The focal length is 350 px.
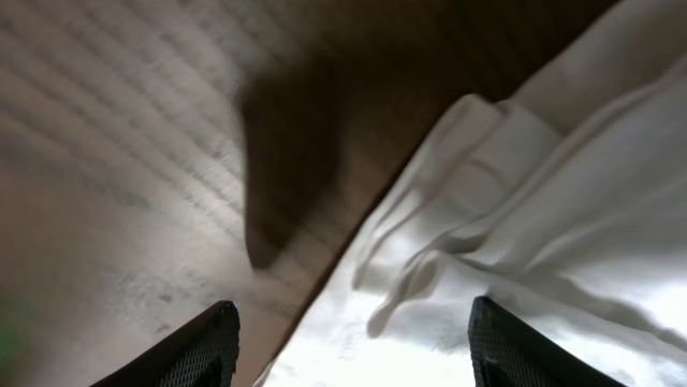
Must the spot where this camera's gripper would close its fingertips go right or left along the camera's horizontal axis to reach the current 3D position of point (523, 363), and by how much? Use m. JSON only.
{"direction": "right", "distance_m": 0.036}

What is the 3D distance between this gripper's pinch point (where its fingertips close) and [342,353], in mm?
26

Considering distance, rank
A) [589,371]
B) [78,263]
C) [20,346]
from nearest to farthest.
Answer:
[589,371] → [78,263] → [20,346]

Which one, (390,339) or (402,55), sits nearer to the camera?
(402,55)

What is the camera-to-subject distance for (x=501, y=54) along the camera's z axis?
0.241 ft

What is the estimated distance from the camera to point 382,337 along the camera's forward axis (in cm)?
10.5

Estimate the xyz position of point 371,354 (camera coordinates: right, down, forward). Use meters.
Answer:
(0.008, 0.051, 0.111)

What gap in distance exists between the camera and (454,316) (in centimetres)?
9.5

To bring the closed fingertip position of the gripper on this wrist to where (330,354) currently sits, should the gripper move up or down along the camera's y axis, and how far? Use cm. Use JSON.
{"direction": "down", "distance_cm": 1.9}

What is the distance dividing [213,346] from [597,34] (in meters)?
0.107

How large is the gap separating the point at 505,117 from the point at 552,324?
0.058 metres

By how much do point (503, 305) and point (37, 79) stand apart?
0.122m

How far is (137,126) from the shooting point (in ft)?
0.264

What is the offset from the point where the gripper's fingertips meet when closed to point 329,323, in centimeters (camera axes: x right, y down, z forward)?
(-0.4, 0.6, 1.4)

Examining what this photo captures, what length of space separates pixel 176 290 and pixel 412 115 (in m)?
0.089

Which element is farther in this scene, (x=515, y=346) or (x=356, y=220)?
(x=356, y=220)

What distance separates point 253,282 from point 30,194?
63mm

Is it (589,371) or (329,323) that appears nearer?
(589,371)

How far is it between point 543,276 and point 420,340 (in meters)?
0.039

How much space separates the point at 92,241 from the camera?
0.098 metres

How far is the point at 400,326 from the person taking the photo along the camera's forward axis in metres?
0.100

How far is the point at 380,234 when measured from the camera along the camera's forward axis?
9.3 centimetres

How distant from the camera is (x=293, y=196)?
0.300ft

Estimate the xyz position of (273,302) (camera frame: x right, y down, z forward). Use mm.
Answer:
(-24, 35, 113)

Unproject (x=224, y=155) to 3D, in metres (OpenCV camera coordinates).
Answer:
(-0.030, -0.010, 0.085)

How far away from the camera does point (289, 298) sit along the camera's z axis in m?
0.112

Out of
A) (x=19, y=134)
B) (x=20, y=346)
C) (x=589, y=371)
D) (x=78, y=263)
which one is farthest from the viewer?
(x=20, y=346)
